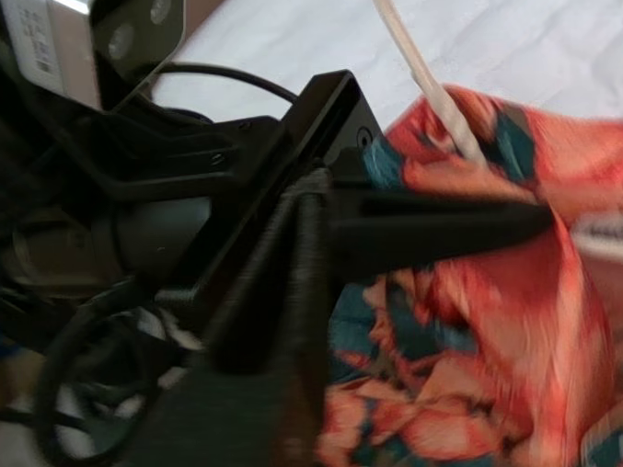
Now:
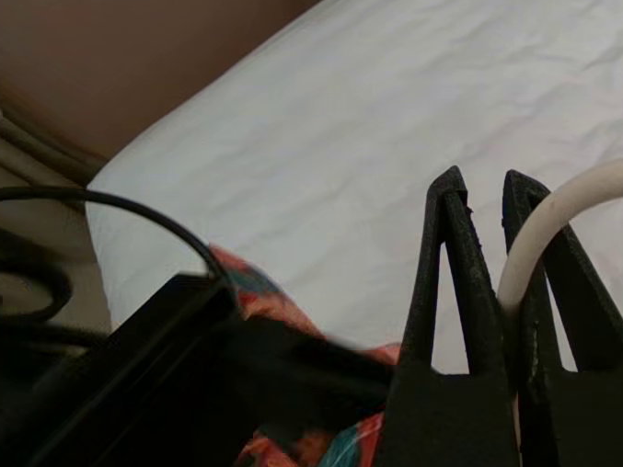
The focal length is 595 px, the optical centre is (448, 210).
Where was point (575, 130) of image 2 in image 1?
out of view
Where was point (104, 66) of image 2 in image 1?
out of view
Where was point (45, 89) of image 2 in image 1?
hidden
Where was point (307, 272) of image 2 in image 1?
hidden
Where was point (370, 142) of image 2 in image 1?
[399, 7]
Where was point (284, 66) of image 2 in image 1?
out of view
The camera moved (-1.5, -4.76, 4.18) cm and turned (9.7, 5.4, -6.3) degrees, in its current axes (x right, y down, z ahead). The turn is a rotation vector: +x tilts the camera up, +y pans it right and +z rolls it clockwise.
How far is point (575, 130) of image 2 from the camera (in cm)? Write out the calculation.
In image 1: out of view, so can't triangulate
Depth ≈ 56.5 cm
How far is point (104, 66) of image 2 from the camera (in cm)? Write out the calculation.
In image 1: out of view, so can't triangulate
Depth ≈ 139.4 cm
